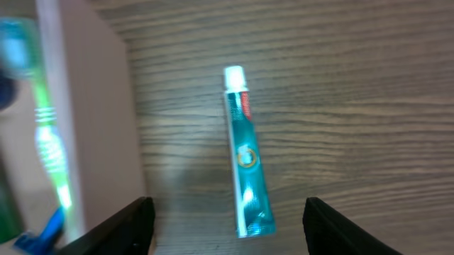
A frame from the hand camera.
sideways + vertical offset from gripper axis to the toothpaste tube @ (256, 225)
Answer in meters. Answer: right: 0.026 m and down: 0.087 m
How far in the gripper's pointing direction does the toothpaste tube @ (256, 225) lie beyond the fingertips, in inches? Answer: around 2.8 in
